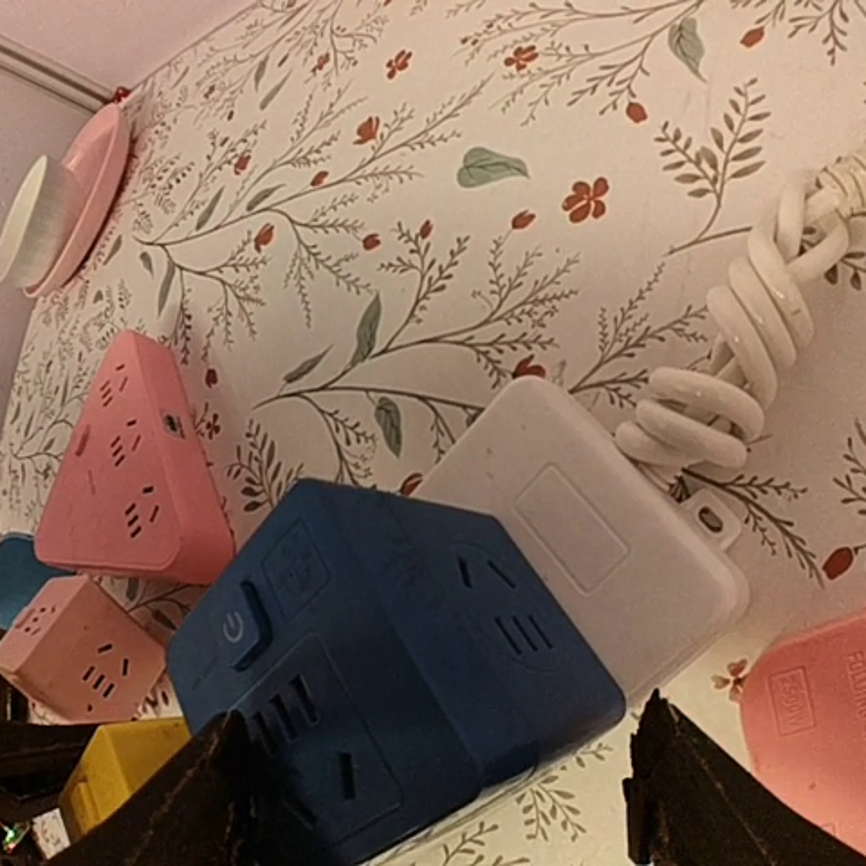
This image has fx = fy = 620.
Q: In this photo, which way should my eyes move to go from the white power strip near column 637, row 576 to the blue cube plug near column 388, row 644, left or right?
A: left
Q: Which direction, left or right in the image, do you nudge the white power strip near column 637, row 576 to move it nearer the pink cube socket near column 76, row 654?
A: left
Q: Would the blue cube plug near column 388, row 644 need a longer hook than the pink cube socket near column 76, row 654 to pull it in to the camera?
A: no
Q: If depth keying removed only the more distant of the pink cube socket near column 76, row 654 and the white power strip near column 637, row 576, would the white power strip near column 637, row 576 stay in the picture?
A: yes
Q: From the camera's view, is it false that the pink cube socket near column 76, row 654 is to the right of the gripper?
A: yes
